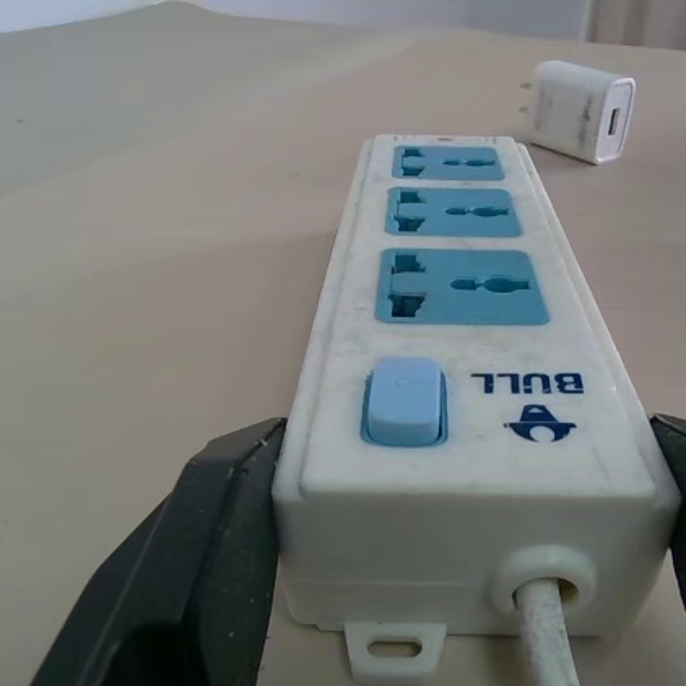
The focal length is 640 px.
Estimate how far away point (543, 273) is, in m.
0.137
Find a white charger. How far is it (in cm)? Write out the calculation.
Position in the image: (577, 111)
Endpoints: (531, 100), (627, 125)
Size in the image = sqrt((627 - 531)^2 + (125 - 100)^2) = 99 px
True size ≈ 4.8 cm
Distance = focal length * true size / size in the image = 640 * 4.8 / 99 = 31.0 cm
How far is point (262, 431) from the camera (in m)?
0.095
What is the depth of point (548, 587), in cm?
9.1
